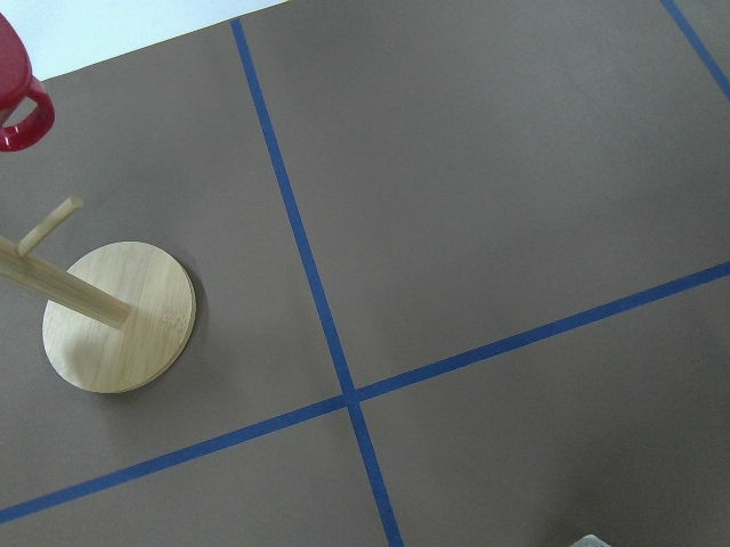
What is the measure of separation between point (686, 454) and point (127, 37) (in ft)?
2.10

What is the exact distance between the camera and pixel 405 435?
0.40 meters

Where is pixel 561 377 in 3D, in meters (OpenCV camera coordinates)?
(0.148, 0.077, 0.401)

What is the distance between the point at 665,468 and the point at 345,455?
23.0cm

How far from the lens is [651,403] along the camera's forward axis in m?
0.39

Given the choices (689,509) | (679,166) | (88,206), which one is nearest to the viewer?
(689,509)

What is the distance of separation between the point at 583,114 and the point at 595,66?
5.3 centimetres

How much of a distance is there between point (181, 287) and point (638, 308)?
36.4 cm

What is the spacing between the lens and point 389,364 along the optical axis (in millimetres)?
415

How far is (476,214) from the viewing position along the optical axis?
44.8 centimetres

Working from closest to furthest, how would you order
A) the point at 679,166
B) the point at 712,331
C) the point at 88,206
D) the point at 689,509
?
the point at 689,509 < the point at 712,331 < the point at 679,166 < the point at 88,206

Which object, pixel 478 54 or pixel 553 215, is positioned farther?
pixel 478 54

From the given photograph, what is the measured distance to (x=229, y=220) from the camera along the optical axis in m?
0.47

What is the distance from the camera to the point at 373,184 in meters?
0.47

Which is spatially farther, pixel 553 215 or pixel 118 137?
pixel 118 137

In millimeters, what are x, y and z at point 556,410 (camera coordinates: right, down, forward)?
(142, 100, 394)

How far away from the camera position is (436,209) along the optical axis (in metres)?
0.45

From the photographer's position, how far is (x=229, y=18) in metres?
0.54

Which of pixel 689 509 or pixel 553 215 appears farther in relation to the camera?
pixel 553 215

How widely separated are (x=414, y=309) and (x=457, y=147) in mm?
153

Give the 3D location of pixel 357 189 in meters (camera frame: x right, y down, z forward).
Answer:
(-0.007, -0.076, 0.465)

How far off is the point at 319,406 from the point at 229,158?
9.38 inches

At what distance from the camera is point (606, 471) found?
379 mm
